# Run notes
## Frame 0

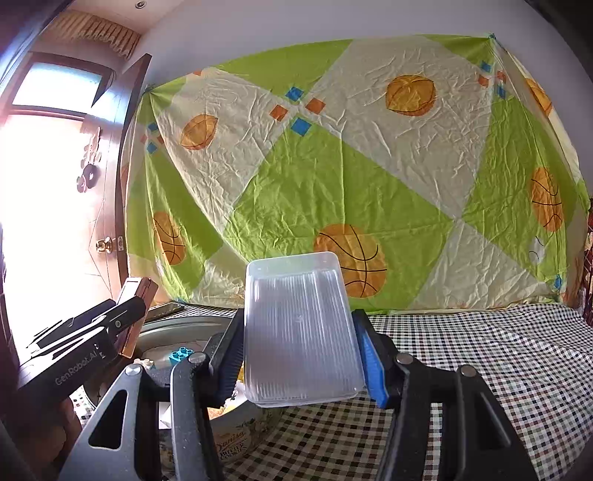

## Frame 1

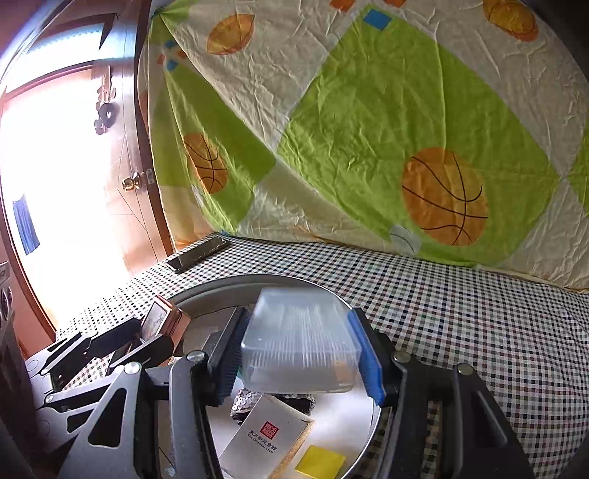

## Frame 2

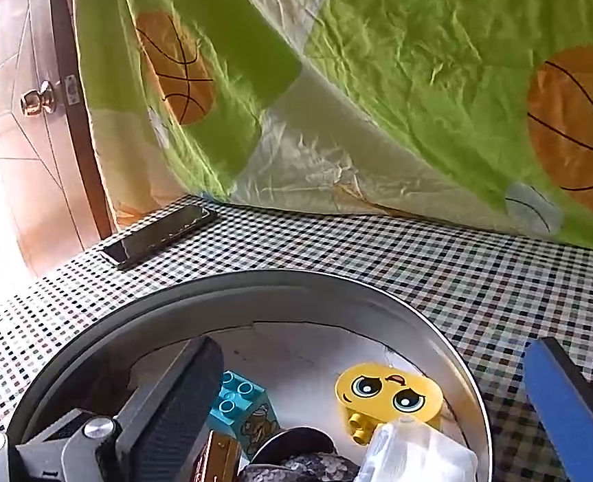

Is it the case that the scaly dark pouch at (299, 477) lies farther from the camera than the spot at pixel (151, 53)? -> no
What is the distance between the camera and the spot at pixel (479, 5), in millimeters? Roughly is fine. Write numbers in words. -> two hundred ninety-five millimetres
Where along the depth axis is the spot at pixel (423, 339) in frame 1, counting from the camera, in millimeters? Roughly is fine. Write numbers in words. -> two hundred thirty-four millimetres
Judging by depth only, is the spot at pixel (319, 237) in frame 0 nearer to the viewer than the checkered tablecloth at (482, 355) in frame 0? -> no
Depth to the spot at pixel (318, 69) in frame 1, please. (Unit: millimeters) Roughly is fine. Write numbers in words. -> two hundred eighty-one millimetres
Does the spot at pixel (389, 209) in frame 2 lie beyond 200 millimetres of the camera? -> yes
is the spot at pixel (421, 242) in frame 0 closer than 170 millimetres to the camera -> no
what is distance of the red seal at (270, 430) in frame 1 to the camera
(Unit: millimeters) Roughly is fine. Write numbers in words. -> one hundred twenty-one millimetres
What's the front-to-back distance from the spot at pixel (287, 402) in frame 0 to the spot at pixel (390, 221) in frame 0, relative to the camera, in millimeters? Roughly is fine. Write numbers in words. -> three hundred fifty-one millimetres
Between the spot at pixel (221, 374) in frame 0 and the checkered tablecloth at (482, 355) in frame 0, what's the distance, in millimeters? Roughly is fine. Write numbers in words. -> three hundred seventy-nine millimetres
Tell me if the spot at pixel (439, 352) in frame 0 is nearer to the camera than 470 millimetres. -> yes
